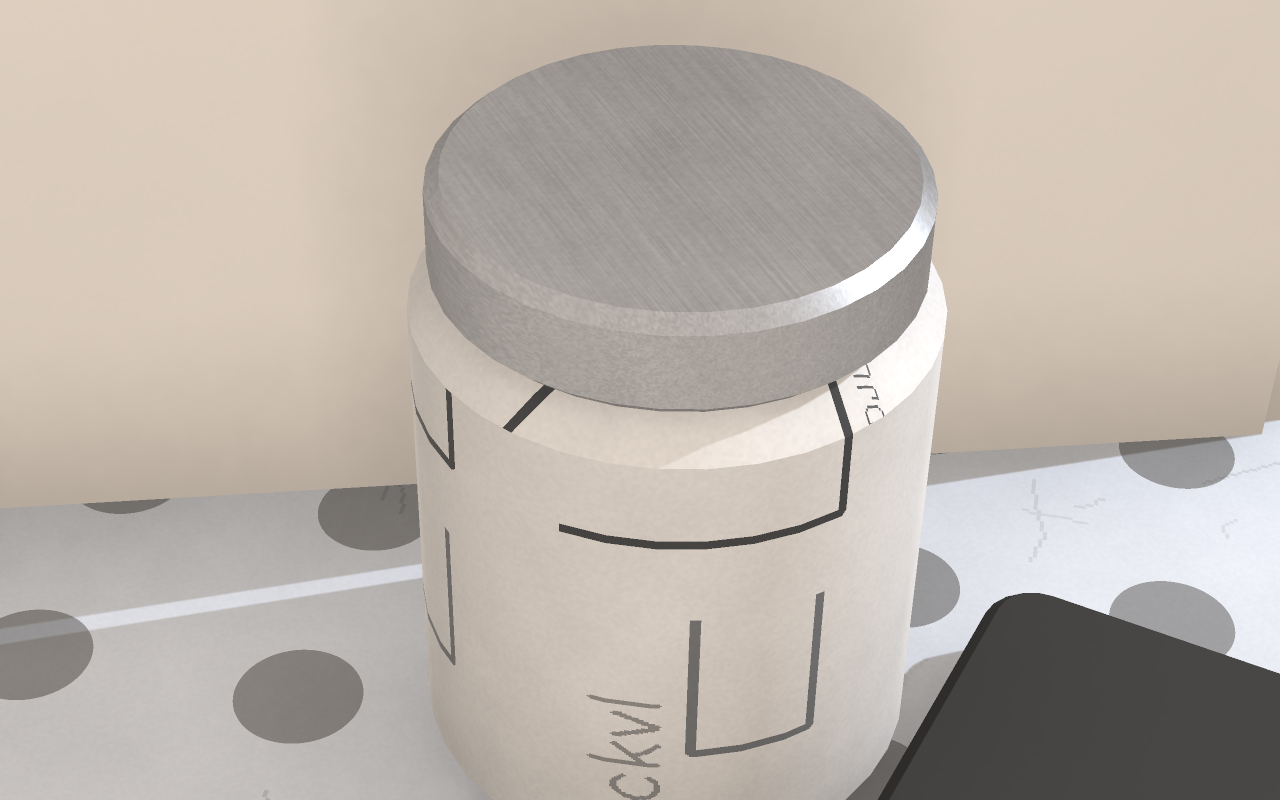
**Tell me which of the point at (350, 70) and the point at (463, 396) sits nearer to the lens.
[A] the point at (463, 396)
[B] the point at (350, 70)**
[A] the point at (463, 396)

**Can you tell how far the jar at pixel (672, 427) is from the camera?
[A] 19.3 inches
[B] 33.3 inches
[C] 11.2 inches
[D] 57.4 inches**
[C] 11.2 inches

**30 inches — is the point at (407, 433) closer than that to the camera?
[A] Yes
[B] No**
[A] Yes

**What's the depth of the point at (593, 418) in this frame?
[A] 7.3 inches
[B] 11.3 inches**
[B] 11.3 inches

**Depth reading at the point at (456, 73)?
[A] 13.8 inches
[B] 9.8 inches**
[A] 13.8 inches

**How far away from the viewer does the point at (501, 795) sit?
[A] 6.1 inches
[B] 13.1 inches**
[B] 13.1 inches

